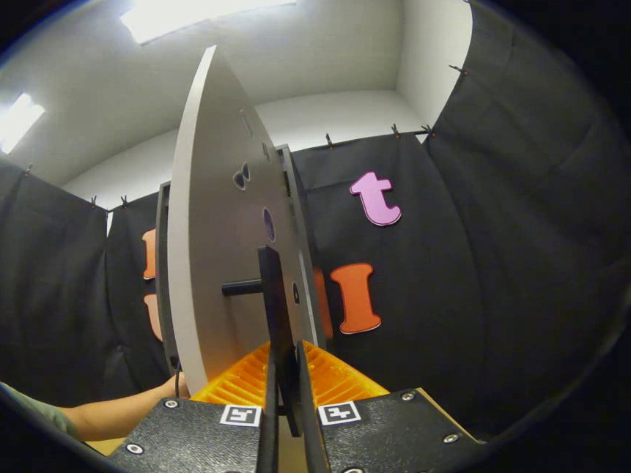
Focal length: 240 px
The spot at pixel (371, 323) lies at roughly 77.1 cm from the camera.
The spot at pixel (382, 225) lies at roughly 88.9 cm from the camera.
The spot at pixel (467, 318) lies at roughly 71.4 cm from the camera.
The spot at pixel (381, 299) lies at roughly 79.6 cm from the camera.
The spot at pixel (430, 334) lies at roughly 72.3 cm from the camera.
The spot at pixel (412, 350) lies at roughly 71.4 cm from the camera.
